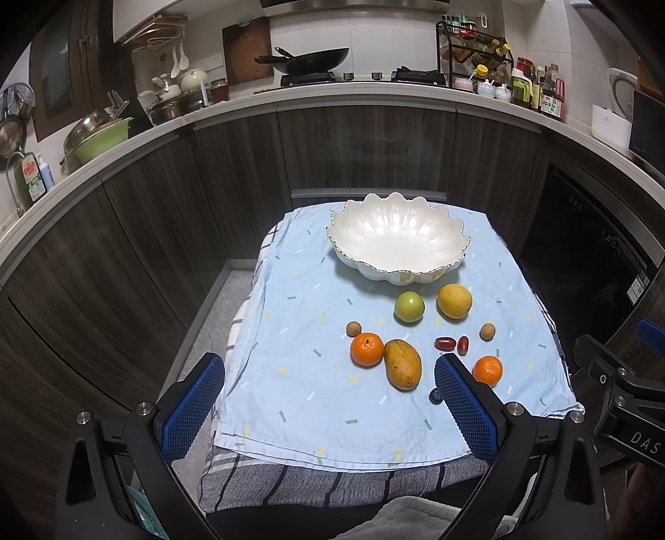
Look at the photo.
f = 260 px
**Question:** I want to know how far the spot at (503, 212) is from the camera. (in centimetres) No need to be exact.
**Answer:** About 83cm from the camera.

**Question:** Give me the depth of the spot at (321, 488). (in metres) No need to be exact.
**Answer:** It's about 0.22m away.

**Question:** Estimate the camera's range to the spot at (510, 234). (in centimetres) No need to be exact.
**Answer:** The camera is 89cm from the spot at (510, 234).

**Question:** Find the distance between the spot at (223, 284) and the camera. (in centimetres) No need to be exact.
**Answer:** Maybe 118cm.

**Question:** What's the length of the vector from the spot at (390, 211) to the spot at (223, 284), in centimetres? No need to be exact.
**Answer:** Just about 91cm.

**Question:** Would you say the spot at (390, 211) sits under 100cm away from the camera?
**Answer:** Yes.

